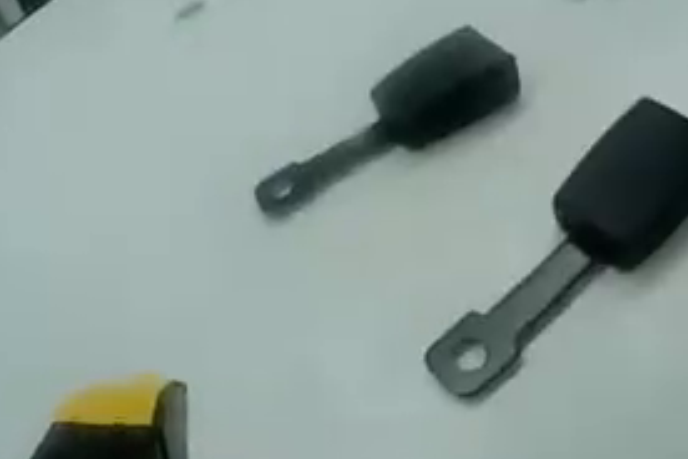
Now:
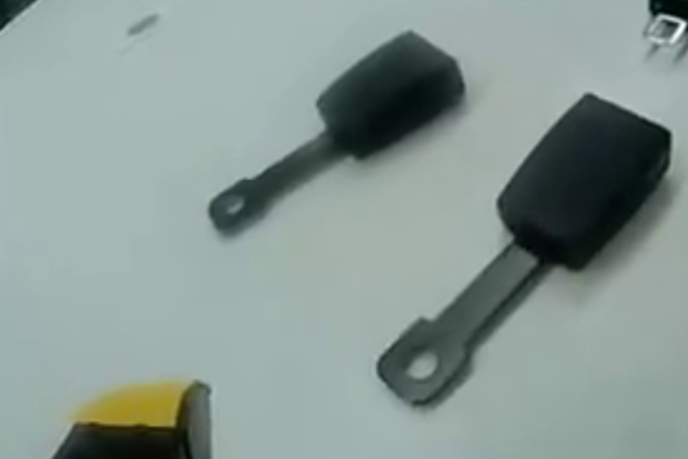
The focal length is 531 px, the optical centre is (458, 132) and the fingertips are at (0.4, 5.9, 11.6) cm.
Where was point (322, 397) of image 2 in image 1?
[366, 387]
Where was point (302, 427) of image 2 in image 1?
[344, 416]
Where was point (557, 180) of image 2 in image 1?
[613, 181]
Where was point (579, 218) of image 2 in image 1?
[634, 219]
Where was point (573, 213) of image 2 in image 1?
[628, 214]
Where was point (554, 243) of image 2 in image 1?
[609, 243]
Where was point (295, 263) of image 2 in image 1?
[342, 251]
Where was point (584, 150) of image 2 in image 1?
[640, 152]
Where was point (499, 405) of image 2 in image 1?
[547, 401]
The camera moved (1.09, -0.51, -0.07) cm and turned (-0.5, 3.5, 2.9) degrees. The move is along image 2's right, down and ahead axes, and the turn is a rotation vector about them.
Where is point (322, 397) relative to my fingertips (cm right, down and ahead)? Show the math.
In image 1: (366, 387)
Lens distortion: too large to triangulate
Estimated depth ≈ 18.0 cm
Right of the camera ≈ -5.2 cm
Down from the camera ≈ 10.1 cm
Offset = (right, down, depth) - fingertips = (-5.2, 10.1, 18.0) - (0.4, 5.9, 11.6) = (-5.6, 4.2, 6.4) cm
If I closed now, would that point be between the fingertips? no
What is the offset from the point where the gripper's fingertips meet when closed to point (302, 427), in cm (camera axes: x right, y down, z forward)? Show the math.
In image 1: (344, 416)
Lens distortion: too large to triangulate
Estimated depth ≈ 17.1 cm
Right of the camera ≈ -5.8 cm
Down from the camera ≈ 11.1 cm
Offset = (right, down, depth) - fingertips = (-5.8, 11.1, 17.1) - (0.4, 5.9, 11.6) = (-6.2, 5.2, 5.5) cm
If I closed now, would that point be between the fingertips? no
